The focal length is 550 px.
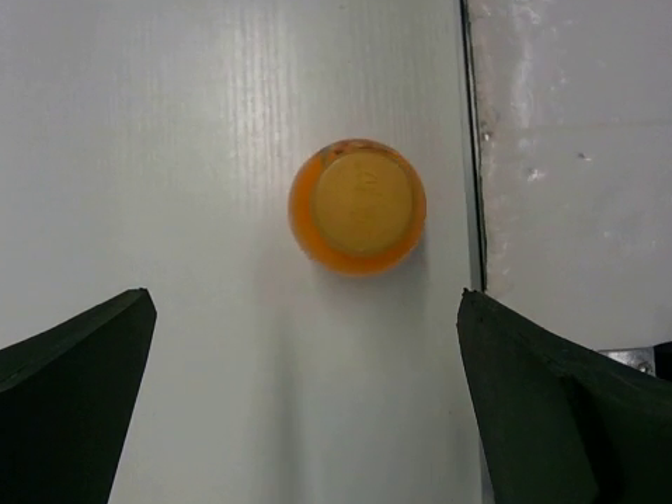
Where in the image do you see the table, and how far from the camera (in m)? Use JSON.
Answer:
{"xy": [82, 83], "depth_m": 0.312}

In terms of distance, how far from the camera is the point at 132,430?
1.047ft

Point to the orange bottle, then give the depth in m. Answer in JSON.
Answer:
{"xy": [358, 204], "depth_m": 0.195}

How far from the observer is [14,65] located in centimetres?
31.2

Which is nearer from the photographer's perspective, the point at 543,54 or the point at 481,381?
the point at 481,381

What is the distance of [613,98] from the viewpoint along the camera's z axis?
0.997 ft

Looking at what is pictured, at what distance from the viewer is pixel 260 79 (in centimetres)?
31.0

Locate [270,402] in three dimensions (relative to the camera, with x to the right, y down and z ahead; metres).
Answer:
(-0.038, 0.086, 0.317)

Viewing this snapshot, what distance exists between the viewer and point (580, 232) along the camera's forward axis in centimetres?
30.7

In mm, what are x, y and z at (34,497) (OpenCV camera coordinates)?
(-51, 42, 92)

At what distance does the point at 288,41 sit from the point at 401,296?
159 mm

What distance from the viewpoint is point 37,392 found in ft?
0.30

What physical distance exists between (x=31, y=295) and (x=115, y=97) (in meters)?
0.13

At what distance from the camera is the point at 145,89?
312 mm

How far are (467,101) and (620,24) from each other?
0.09 m

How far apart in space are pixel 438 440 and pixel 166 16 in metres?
0.29

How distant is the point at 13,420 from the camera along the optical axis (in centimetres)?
8.6

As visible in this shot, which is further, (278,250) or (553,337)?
(278,250)
